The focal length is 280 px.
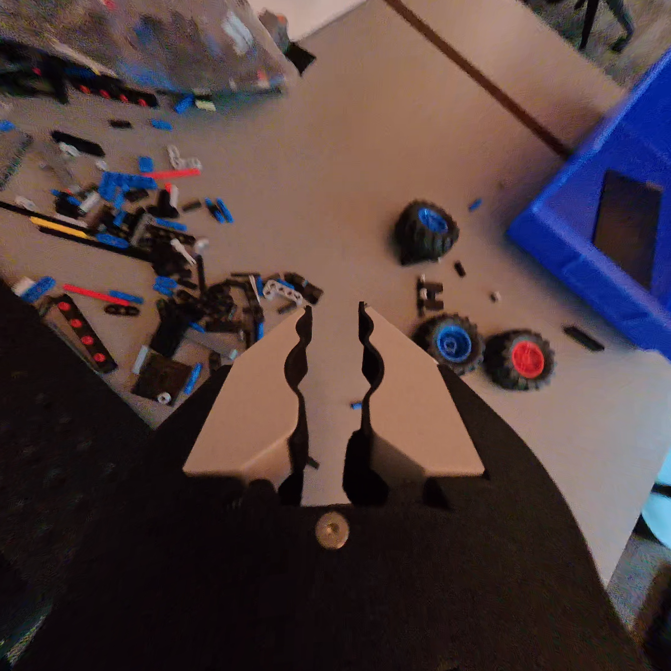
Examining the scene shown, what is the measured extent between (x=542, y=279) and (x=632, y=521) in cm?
23.1

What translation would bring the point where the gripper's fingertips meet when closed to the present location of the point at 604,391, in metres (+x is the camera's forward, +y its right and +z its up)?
(0.120, 0.259, -0.069)

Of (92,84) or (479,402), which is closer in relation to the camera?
(479,402)

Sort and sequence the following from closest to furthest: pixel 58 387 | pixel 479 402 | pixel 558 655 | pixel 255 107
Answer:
1. pixel 558 655
2. pixel 479 402
3. pixel 58 387
4. pixel 255 107

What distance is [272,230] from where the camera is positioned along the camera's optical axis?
0.847 ft

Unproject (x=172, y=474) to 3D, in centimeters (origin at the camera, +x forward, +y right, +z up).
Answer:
(6.2, -3.6, -3.0)

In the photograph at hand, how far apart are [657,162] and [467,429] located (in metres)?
0.532

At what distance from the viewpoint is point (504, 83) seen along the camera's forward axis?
0.351 meters

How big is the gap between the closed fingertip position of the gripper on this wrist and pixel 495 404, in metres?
0.191

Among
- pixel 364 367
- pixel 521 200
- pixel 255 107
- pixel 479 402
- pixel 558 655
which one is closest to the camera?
pixel 558 655

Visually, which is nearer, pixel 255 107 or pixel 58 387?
pixel 58 387

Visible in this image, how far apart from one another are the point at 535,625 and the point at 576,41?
2594 millimetres

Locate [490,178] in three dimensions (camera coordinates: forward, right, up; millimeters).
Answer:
(312, 172, 175)

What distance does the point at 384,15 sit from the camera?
34.4cm

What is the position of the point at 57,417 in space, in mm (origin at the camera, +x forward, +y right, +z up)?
(181, -179, -53)

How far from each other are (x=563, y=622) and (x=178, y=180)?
0.331 meters

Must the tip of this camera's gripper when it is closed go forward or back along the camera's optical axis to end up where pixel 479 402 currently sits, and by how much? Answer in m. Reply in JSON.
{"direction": "back", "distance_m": 0.072}

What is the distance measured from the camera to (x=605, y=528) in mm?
242

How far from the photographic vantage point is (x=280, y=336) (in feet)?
0.351

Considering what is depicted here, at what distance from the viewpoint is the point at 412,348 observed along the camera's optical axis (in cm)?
10.2

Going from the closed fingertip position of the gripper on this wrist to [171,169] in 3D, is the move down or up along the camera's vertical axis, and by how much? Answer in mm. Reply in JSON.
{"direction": "up", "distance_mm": 136}

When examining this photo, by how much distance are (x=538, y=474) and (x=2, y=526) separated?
27.5cm

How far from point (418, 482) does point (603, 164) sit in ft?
1.579

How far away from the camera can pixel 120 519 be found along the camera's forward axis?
5.4cm

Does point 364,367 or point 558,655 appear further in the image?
point 364,367

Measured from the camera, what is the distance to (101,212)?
0.233 m

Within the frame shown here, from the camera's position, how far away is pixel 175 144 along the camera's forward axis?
0.262 metres
